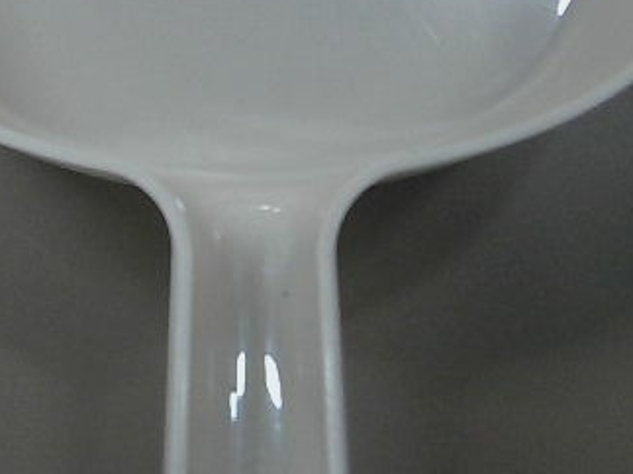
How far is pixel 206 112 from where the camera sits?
234 millimetres

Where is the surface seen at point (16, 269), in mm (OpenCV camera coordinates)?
(-77, 9, 228)

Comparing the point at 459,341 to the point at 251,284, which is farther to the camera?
the point at 459,341

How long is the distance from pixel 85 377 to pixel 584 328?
12.6cm

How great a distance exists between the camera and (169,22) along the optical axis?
0.777ft

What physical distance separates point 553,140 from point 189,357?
12.7cm

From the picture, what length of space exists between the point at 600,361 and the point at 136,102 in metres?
0.134

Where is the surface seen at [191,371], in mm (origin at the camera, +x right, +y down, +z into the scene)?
(-22, 24, 164)

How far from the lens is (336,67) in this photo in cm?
23.9

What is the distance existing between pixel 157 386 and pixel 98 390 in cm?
1.5

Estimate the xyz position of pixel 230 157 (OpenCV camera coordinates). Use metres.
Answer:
(-0.022, -0.020, 0.232)

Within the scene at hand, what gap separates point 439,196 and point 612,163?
0.046 m

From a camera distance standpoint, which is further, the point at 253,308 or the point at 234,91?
the point at 234,91

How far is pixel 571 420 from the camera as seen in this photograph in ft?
0.778

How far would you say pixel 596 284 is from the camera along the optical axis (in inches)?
9.53

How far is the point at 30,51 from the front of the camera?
0.231 metres

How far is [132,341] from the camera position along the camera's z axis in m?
0.228

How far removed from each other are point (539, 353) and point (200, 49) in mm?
116

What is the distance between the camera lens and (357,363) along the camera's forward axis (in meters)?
0.234

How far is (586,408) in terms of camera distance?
0.780 ft

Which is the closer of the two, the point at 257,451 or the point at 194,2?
the point at 257,451
